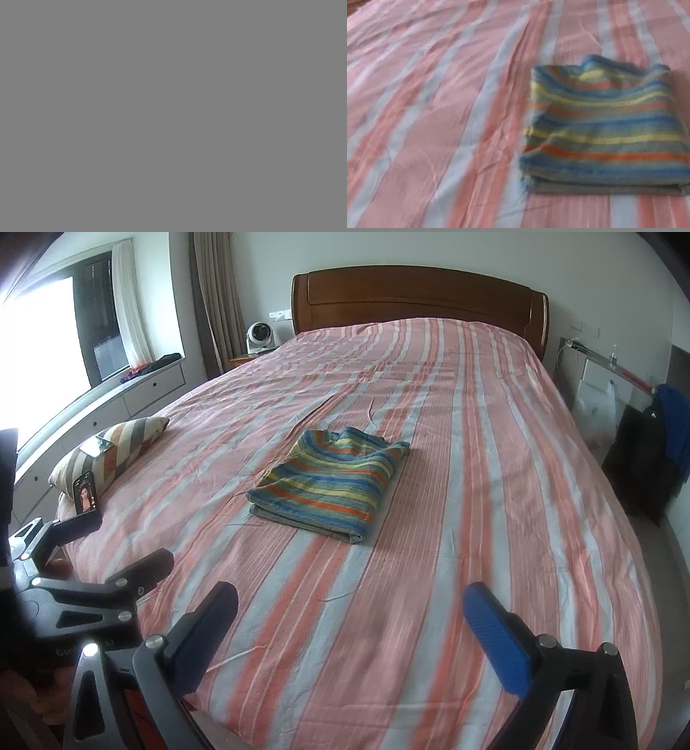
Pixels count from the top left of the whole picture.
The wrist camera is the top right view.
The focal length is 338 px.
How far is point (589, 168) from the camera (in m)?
0.358
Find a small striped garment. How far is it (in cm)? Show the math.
Pixel: (608, 131)
Edge pixels: (528, 122), (682, 125)
Size in pixels = √((682 − 528)² + (125 − 122)²) = 154 px
Physical size ≈ 18.8 cm
Depth = focal length × physical size / size in pixels = 338 × 18.8 / 154 = 41.3 cm
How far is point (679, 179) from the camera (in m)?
0.327
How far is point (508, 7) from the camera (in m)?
0.771
